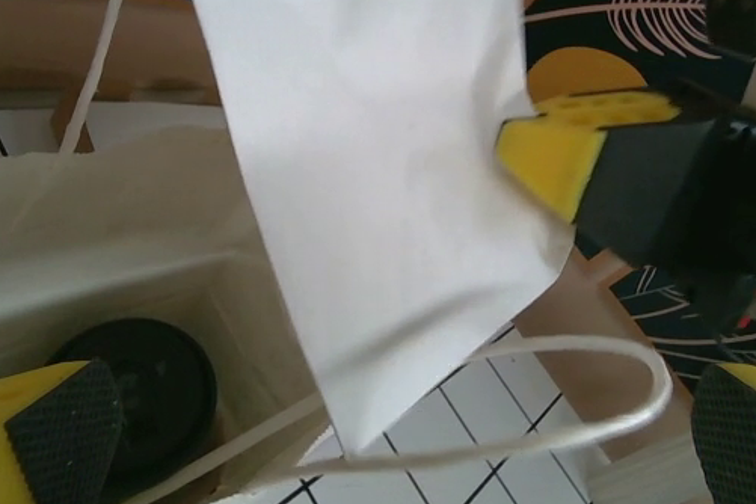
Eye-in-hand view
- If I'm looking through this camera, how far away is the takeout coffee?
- 11.8 in.
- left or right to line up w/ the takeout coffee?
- Left.
